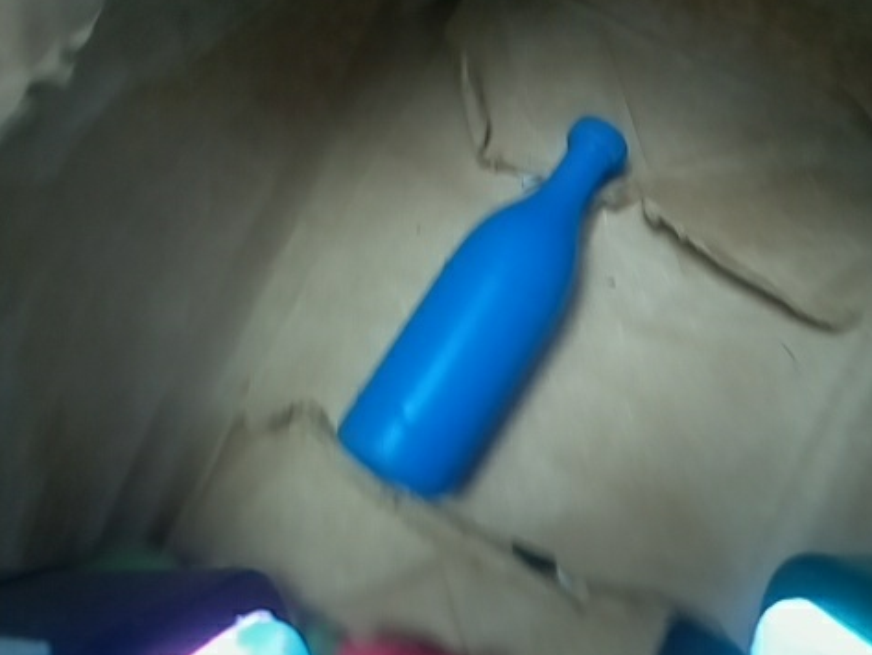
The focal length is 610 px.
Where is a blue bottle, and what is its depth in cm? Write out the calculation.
Position in the image: (424, 416)
Edge pixels: (384, 478), (617, 130)
Span in the image = √((617 - 384)² + (478 - 130)²) = 419 px
Real span ≈ 11.1 cm
Distance = focal length × real span / span in the image = 610 × 11.1 / 419 = 16.2 cm
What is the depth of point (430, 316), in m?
0.154
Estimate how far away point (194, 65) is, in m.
0.137
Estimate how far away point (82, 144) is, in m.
0.120
